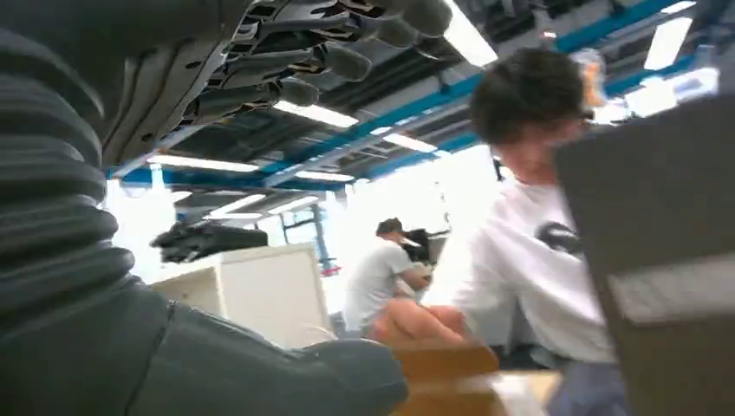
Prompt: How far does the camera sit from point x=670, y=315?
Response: 0.222 m

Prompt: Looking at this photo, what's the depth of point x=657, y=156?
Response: 0.218 m

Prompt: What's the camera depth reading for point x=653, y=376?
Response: 0.229 m

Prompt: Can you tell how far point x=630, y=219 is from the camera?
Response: 0.226 m

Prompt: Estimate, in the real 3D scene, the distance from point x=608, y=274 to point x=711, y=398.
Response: 0.090 m

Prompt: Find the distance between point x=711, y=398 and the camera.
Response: 0.221 m

